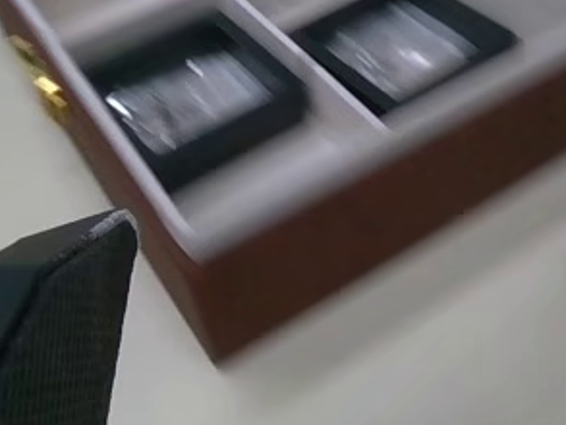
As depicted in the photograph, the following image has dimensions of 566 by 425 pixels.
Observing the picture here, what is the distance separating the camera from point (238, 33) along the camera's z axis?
1.037 feet

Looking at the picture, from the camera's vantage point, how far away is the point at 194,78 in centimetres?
31.8

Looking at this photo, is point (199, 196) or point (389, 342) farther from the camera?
point (199, 196)

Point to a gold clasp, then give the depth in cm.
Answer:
(39, 78), 27.7 cm

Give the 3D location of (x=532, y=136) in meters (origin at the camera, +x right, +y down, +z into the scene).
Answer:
(0.084, -0.026, 0.249)

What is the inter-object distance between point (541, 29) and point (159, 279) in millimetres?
167

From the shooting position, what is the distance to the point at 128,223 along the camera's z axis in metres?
0.102

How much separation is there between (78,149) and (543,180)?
181mm

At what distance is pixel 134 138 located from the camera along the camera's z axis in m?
0.289

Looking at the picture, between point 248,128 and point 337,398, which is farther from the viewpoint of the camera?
point 248,128

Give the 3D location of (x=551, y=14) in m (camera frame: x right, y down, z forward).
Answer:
(0.098, -0.073, 0.268)

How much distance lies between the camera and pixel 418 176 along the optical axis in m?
0.229

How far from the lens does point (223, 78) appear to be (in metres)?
0.314

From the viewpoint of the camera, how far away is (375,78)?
0.973 ft

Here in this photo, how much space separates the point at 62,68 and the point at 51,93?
0.016 meters

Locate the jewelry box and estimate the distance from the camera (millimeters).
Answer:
[360,165], 213 millimeters

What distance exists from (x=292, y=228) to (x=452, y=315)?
0.066m

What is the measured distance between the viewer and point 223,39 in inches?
12.64
